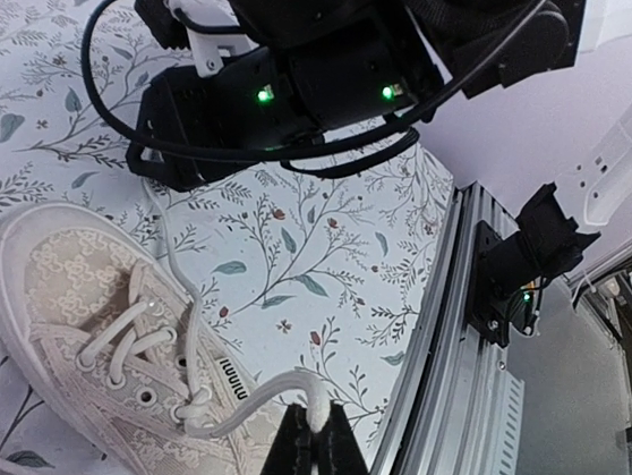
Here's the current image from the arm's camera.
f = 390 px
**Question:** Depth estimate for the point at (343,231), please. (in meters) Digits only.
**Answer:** 0.355

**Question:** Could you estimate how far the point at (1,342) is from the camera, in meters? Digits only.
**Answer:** 0.155

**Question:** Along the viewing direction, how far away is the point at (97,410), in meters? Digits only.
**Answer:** 0.130

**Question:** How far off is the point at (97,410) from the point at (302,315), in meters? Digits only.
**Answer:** 0.169

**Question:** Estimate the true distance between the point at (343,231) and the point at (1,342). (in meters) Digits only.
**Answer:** 0.286

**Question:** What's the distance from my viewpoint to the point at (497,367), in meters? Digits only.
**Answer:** 0.368

